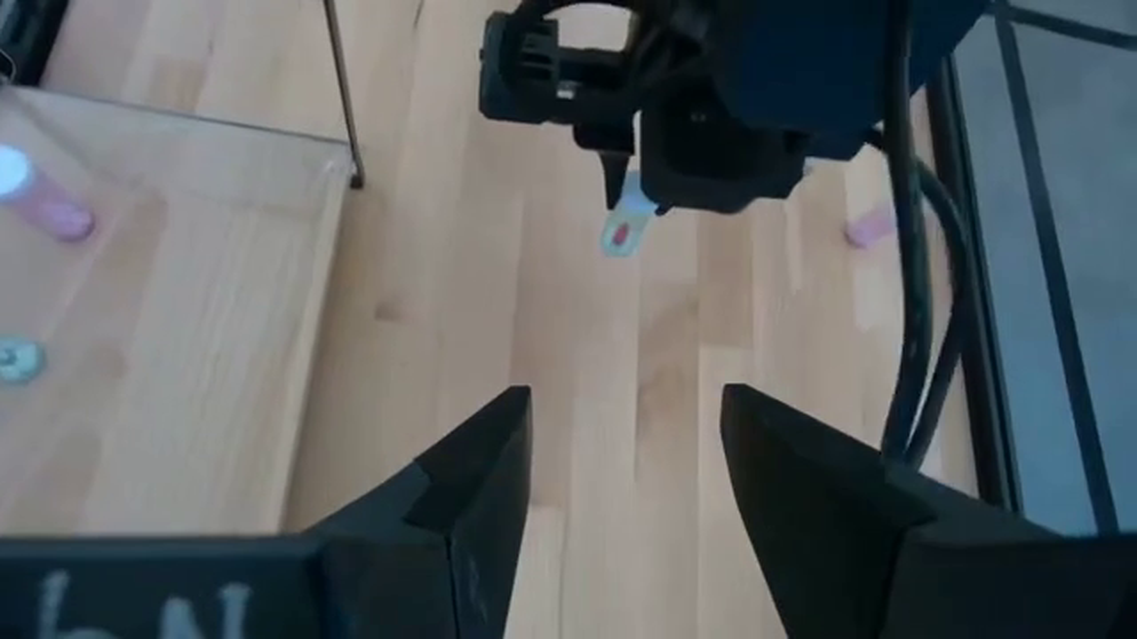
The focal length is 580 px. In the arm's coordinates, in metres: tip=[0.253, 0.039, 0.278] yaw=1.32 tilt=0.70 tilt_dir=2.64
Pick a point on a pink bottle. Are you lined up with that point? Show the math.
Pink bottle: pixel (32, 196)
Where the gripper would land if lowered straight down: (494, 476)
Gap right in the image ~ -0.237 m
Gap up in the image ~ 0.125 m
Image right, in the arm's axes = (cos(yaw), sin(yaw)) = (cos(1.32), sin(1.32)) = (0.248, 0.969)
Image up, in the arm's axes = (-sin(yaw), cos(yaw)) = (-0.969, 0.248)
Move = gap right * image right + gap up * image up = -0.237 * (0.248, 0.969) + 0.125 * (-0.969, 0.248) = (-0.180, -0.199) m
Goal = tip + move = (0.253, 0.039) + (-0.180, -0.199) = (0.073, -0.160) m
Length of the move = sqrt((-0.180)**2 + (-0.199)**2) = 0.268 m
Lined up (within 0.02 m)? 0.268 >= 0.02, so no
